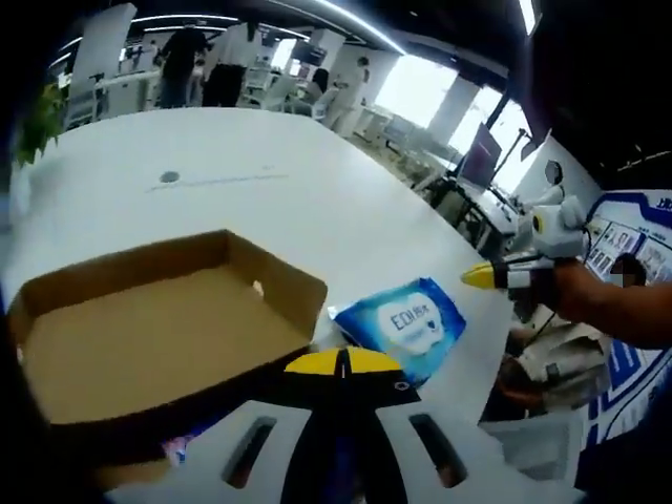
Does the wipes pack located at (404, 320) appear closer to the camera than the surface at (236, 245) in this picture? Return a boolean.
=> false
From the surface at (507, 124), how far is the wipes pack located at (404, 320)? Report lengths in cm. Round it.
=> approx. 474 cm
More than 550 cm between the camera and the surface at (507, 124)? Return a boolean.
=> false
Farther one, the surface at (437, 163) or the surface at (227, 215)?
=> the surface at (437, 163)
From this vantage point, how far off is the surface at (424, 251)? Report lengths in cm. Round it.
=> approx. 46 cm
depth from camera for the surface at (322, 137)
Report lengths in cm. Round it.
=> approx. 78 cm
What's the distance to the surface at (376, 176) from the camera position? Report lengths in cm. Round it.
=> approx. 67 cm
